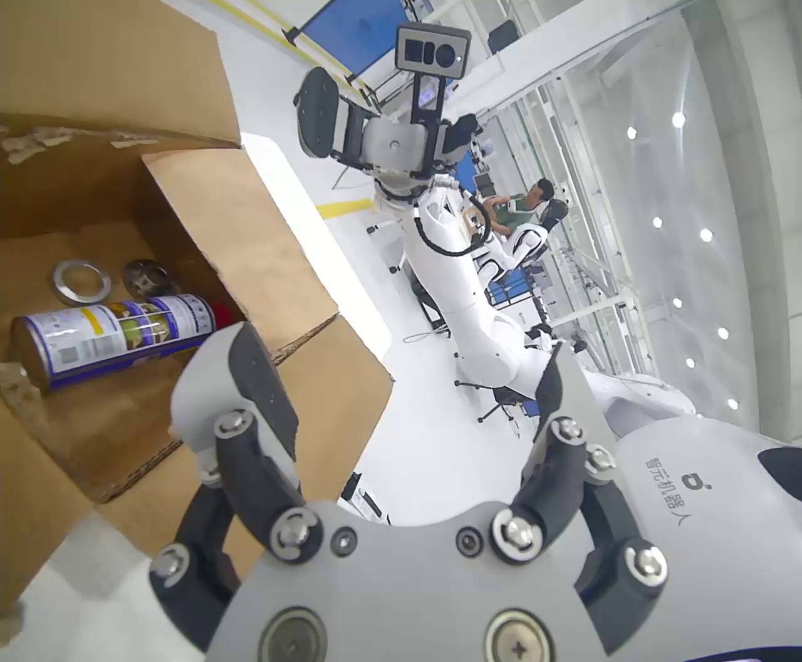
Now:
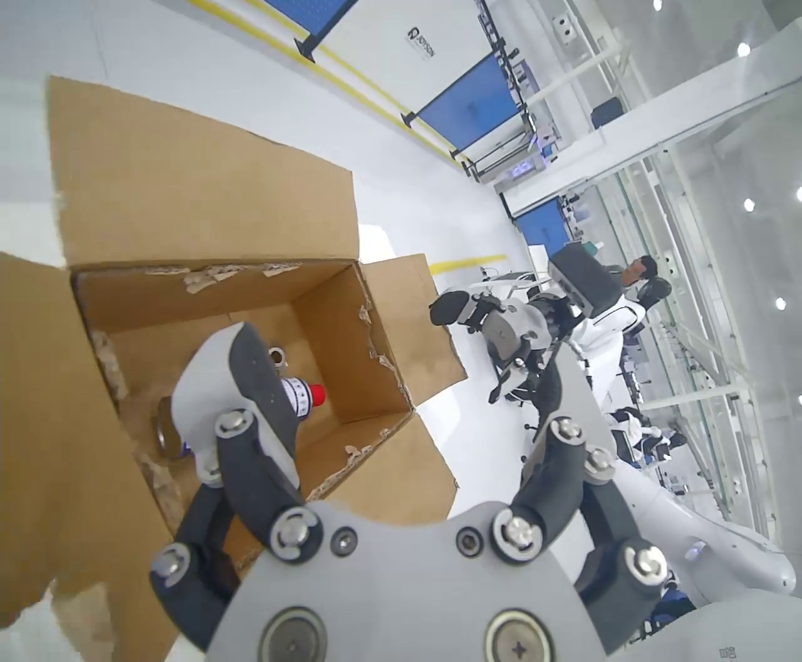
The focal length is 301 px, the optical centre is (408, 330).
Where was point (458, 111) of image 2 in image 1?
[349, 27]
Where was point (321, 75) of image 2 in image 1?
out of view
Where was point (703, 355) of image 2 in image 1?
[595, 273]
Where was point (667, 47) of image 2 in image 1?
out of view
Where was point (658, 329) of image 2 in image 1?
[559, 255]
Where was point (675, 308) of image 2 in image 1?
[571, 234]
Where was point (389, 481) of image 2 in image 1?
[318, 376]
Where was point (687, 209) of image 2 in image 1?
[579, 138]
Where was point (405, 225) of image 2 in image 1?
[306, 161]
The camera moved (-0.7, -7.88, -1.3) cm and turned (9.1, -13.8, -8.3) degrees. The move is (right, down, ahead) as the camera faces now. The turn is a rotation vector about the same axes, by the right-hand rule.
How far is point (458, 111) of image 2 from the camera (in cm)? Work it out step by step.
Match in image 1: (349, 27)
Lens distortion: too large to triangulate
Estimated depth ≈ 312.1 cm
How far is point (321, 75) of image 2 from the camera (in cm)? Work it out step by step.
Match in image 1: out of view, so can't triangulate
Estimated depth ≈ 201.8 cm
